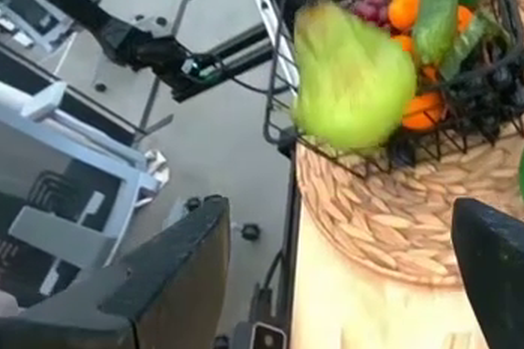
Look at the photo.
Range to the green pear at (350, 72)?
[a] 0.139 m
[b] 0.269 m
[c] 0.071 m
b
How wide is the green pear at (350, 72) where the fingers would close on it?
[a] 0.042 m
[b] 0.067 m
b
